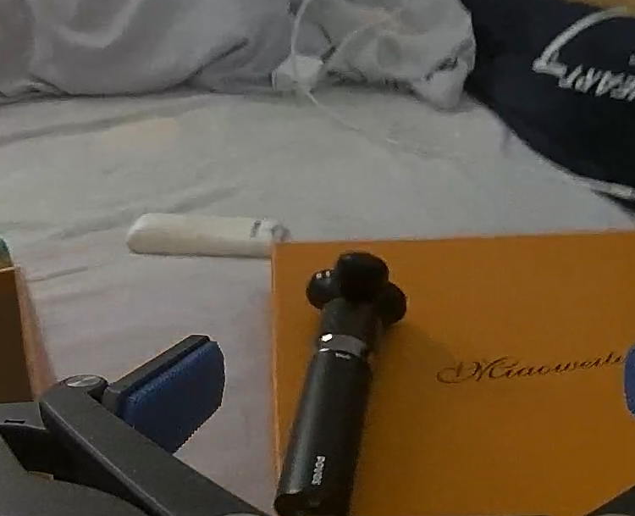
Guess how far pixel column 244, row 268 is from the lens.
=> Around 43.5 cm.
Guess how far pixel column 167, row 302 is from the lens.
=> Around 40.5 cm.
Guess how far pixel column 373, row 512 is from the lens.
=> Around 23.3 cm.
Guess how far pixel column 439, row 452 is from the lens.
=> Around 25.7 cm.
Guess how far pixel column 24, row 36 is from the lens.
=> Around 70.3 cm.
